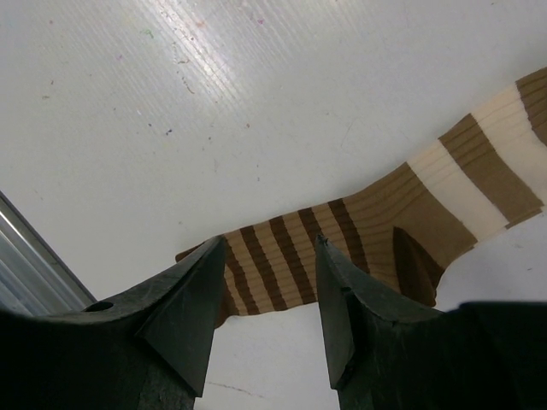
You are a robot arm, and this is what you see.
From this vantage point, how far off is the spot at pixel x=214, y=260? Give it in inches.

5.0 in

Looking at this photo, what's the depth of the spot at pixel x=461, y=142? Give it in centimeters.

20.8 cm

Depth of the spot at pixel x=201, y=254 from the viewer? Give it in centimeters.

12.0 cm

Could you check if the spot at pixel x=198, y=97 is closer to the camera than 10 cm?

nope

